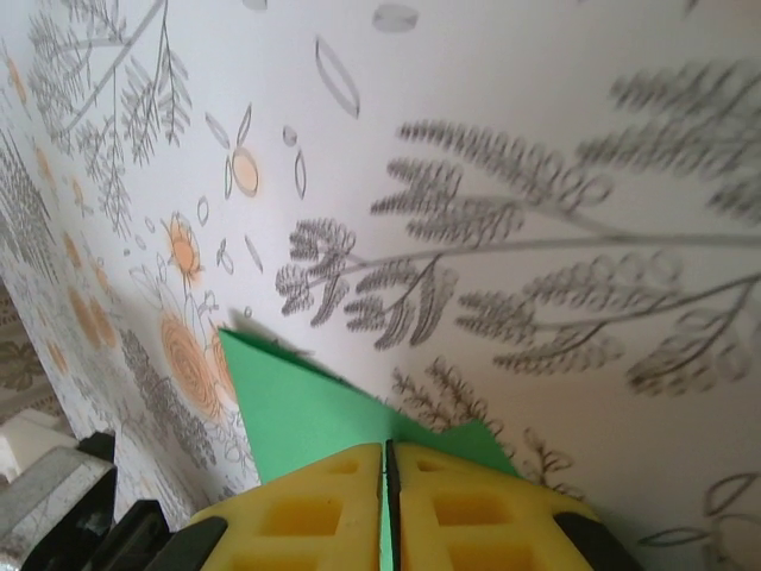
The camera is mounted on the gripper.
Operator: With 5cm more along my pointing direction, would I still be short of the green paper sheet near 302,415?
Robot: No.
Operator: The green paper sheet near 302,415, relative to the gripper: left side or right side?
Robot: Hmm, left.
